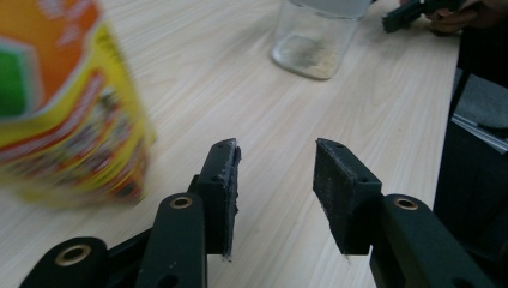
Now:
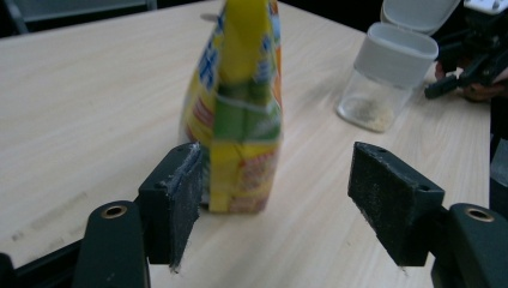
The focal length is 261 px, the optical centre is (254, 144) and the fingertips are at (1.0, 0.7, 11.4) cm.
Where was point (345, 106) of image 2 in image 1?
[282, 48]
